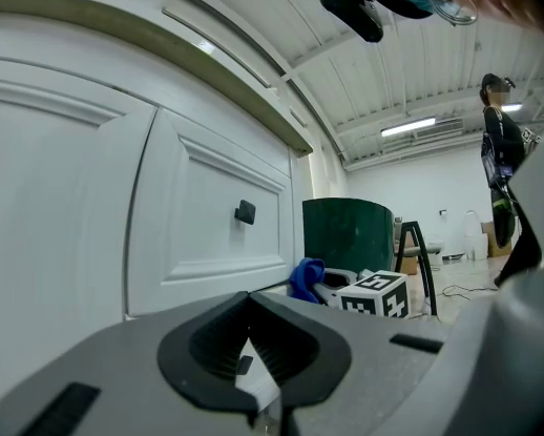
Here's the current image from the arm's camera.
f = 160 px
What is the distance between the camera and the point at column 308, row 172? 93.0 inches
What is the distance between the camera and the point at column 134, row 298? 4.0 inches
What is the distance between the camera and the point at column 264, row 229? 10.9 inches
